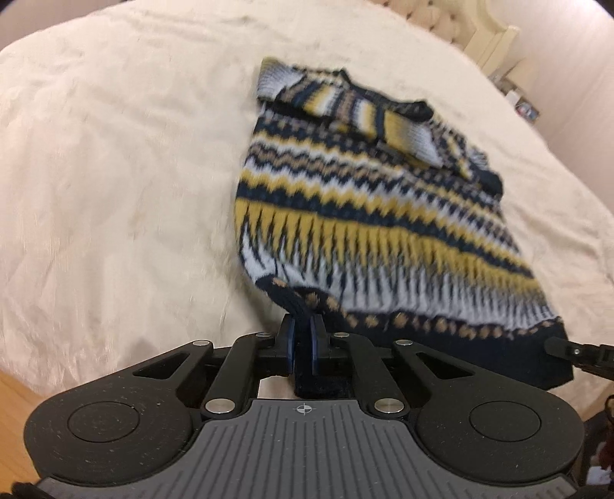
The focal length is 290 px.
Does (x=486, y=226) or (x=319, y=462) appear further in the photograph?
(x=486, y=226)

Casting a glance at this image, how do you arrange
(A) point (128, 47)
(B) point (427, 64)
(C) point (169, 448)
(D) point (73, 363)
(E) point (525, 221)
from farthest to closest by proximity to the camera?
1. (B) point (427, 64)
2. (E) point (525, 221)
3. (A) point (128, 47)
4. (D) point (73, 363)
5. (C) point (169, 448)

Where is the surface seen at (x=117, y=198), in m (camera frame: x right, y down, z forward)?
(-0.151, -0.052, 0.193)

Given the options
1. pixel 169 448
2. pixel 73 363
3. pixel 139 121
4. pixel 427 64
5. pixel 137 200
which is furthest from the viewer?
pixel 427 64

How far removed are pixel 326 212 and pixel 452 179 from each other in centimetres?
22.7

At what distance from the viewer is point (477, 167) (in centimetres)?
39.4

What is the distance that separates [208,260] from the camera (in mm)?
194

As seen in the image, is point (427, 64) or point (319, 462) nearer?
point (319, 462)

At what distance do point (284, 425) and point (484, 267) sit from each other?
298mm

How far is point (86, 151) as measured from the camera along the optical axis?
0.200m

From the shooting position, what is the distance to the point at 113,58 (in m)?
0.280

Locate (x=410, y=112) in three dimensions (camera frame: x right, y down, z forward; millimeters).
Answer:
(184, -261, 430)

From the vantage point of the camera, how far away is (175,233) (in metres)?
0.196

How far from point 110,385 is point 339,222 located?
8.29 inches

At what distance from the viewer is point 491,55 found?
44.50 inches

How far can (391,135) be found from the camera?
339mm

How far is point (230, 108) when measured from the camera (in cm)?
28.9

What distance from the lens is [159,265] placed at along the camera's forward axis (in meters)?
0.182

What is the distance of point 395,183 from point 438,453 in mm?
263

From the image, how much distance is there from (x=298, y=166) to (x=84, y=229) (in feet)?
0.636

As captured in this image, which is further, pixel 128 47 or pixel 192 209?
pixel 128 47

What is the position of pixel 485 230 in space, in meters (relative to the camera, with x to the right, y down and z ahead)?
(0.220, -0.040, 0.301)

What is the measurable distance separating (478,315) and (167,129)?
35.5 centimetres
